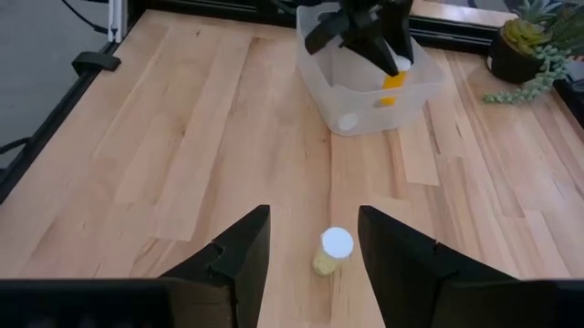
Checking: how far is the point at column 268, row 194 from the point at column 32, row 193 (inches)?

Somewhere around 9.6 inches.

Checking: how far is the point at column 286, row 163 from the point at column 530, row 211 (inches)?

Somewhere around 11.7 inches.

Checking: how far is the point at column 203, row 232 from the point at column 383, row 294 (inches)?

Somewhere around 9.5 inches.

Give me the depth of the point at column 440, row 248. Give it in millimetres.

It's about 72 millimetres away.

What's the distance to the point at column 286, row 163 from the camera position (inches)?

It's roughly 14.0 inches from the lens.

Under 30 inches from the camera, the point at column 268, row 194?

yes

